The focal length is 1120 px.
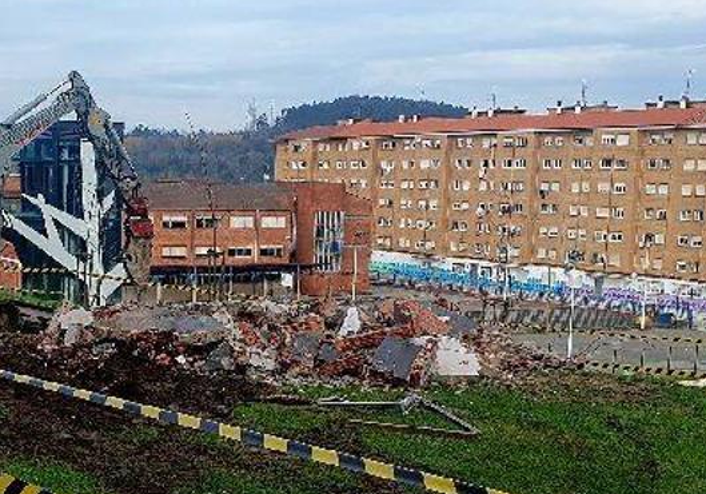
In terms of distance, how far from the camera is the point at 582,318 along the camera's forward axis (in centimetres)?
7423

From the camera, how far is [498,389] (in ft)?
49.0

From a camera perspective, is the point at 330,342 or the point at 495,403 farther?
the point at 330,342

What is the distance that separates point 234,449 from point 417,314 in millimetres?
9053

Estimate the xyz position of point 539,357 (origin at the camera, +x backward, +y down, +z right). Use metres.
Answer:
(-19.12, 1.85, 3.06)

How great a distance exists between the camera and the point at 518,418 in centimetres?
1309

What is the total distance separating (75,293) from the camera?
22831 millimetres

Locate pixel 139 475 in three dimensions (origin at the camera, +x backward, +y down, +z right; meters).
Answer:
(-9.10, 1.90, -1.77)

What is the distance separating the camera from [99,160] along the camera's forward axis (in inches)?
871

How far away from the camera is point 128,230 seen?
22.6 metres

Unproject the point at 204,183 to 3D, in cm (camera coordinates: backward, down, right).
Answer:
(-7873, -443, -1039)

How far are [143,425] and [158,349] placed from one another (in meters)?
4.47

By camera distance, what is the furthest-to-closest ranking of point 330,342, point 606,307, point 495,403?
point 606,307 → point 330,342 → point 495,403

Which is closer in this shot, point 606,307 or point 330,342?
point 330,342

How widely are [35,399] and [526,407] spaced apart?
584 centimetres

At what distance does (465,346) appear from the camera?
53.5ft

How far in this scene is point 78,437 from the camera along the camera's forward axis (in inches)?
407

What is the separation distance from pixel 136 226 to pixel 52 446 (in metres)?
12.8

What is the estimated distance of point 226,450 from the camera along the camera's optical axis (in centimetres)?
1023

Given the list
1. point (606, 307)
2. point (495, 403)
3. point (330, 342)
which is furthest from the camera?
point (606, 307)

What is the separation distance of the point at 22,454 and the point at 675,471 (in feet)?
20.4

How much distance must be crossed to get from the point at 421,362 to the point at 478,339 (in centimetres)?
408
